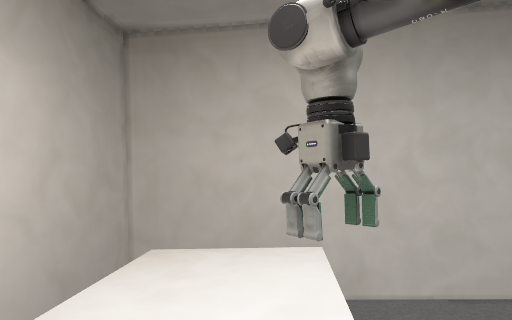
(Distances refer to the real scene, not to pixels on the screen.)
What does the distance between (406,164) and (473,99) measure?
0.85 m

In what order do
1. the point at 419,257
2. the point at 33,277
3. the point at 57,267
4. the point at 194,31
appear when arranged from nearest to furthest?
the point at 33,277
the point at 57,267
the point at 419,257
the point at 194,31

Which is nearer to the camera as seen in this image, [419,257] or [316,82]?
[316,82]

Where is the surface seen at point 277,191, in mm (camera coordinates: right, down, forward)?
(208, 305, 3305)

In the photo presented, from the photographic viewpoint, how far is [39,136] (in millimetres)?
2250

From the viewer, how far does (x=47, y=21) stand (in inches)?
93.34

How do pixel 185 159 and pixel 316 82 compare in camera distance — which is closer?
pixel 316 82

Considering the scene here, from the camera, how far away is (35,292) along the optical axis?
7.091ft

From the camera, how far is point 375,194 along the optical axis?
19.05 inches

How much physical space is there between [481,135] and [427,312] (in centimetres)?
166.2

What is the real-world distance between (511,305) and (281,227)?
2.09 metres

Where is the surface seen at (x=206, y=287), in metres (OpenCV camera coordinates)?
(-0.221, 0.570, 1.524)

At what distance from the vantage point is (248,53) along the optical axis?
3.37 meters

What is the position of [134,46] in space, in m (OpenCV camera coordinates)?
(-1.239, -1.158, 3.477)

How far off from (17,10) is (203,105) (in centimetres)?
164.6

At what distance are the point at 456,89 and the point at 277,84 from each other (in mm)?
1667

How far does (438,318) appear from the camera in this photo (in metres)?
2.76

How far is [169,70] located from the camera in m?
3.44

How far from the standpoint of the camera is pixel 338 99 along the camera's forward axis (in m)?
0.44

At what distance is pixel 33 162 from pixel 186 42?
187.1cm

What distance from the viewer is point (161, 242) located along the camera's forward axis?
3.40 m

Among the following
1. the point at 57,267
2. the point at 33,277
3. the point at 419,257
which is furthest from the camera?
the point at 419,257

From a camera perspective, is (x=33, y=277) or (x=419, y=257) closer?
(x=33, y=277)
